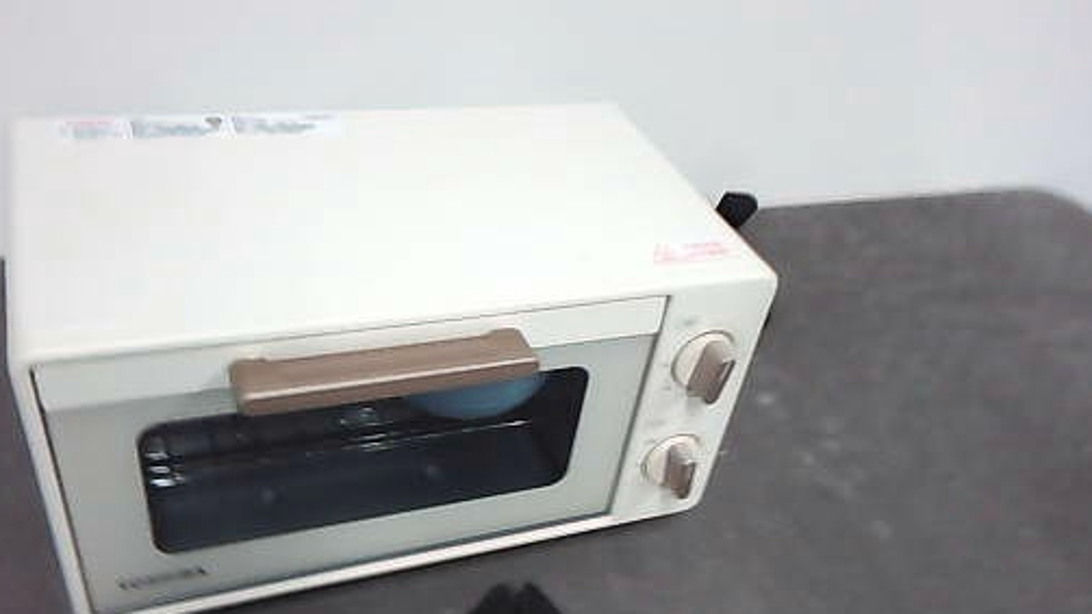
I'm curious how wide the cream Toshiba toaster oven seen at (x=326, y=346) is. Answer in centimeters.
35.2
